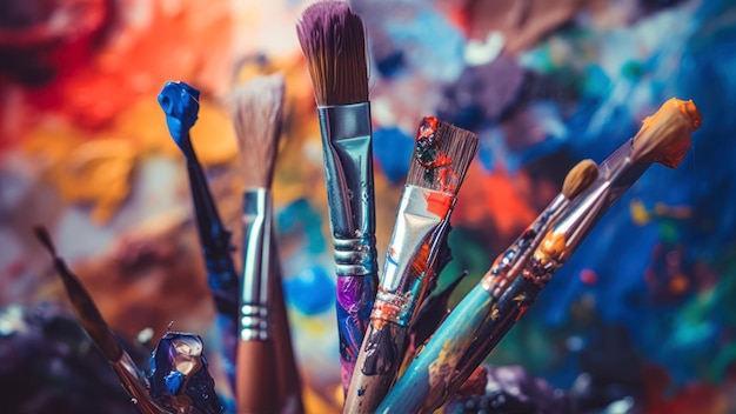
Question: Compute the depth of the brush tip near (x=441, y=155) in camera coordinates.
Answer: 297 mm

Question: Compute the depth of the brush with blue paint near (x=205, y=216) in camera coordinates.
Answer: 349 mm

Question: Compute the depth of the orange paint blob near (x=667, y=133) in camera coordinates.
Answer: 285 mm

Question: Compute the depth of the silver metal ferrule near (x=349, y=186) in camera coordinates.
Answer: 309 mm

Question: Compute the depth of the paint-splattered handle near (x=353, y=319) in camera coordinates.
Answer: 307 mm

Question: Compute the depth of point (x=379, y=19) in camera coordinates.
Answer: 453 mm

